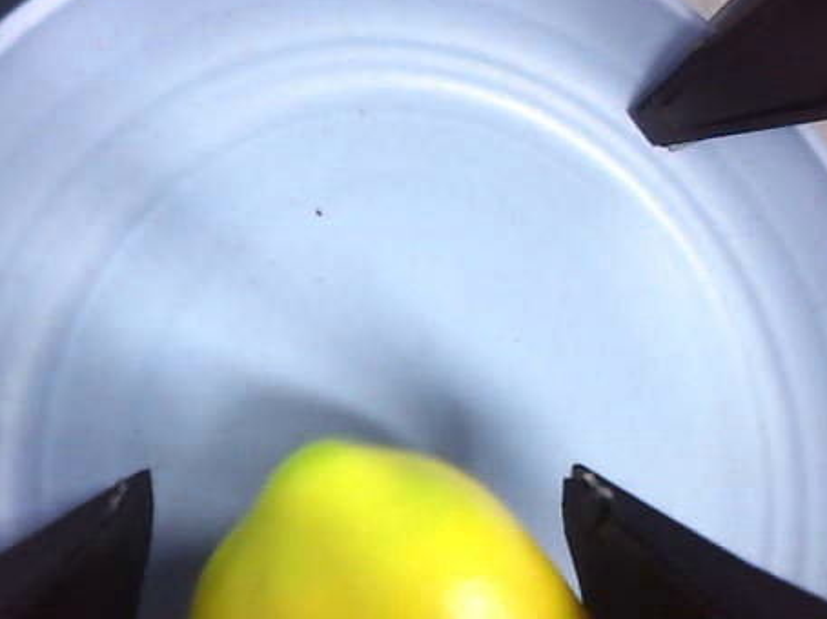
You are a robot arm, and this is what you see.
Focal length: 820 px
Operator: how far should the hand go to the side and up or down to be in front of the plate at (367, 166)
Tell me briefly.
Robot: About 1 millimetre to the right and 44 millimetres up.
Operator: After a 41 millimetres push forward along its pointing axis, is the end effector still shy of the plate at (367, 166)?
Robot: Yes
Operator: What is the current distance between the fingertips and the lemon at (401, 618)? Answer in a sentence.
Robot: It's 39 millimetres.
